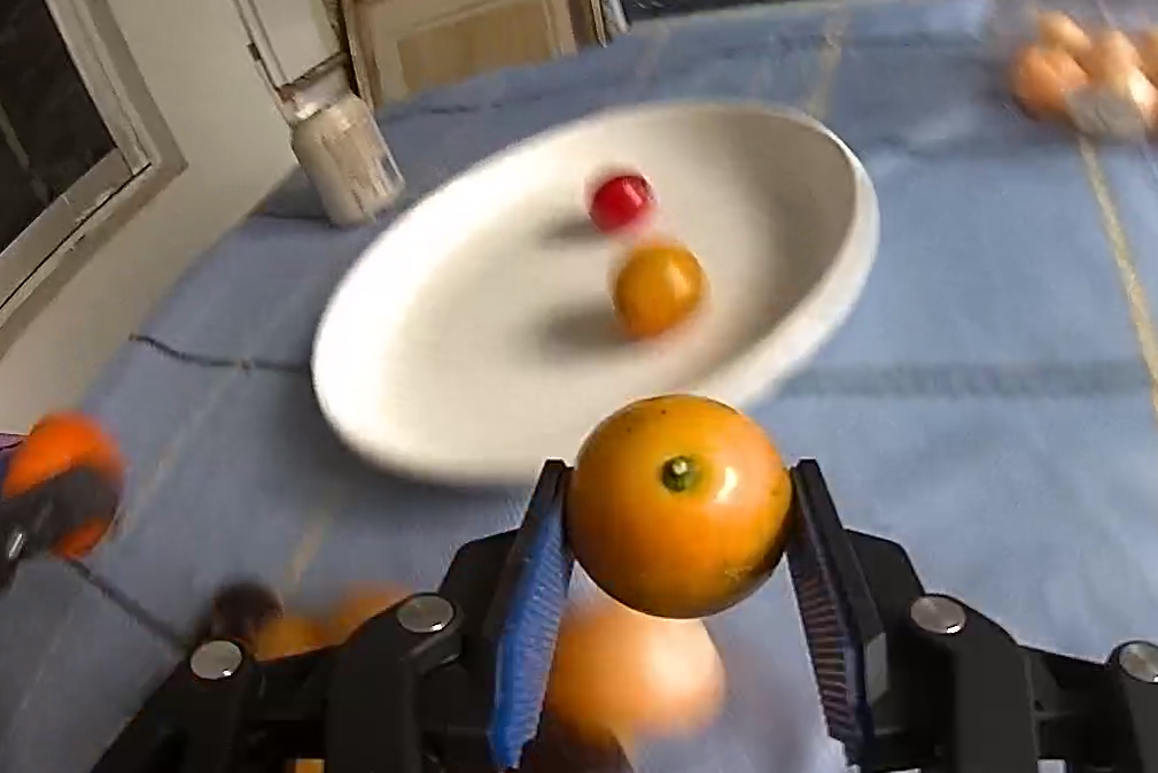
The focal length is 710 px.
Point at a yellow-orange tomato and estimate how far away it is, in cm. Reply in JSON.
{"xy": [676, 501], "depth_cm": 9.8}
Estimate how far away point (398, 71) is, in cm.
146.2
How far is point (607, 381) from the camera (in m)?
0.274
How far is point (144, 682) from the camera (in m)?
0.208
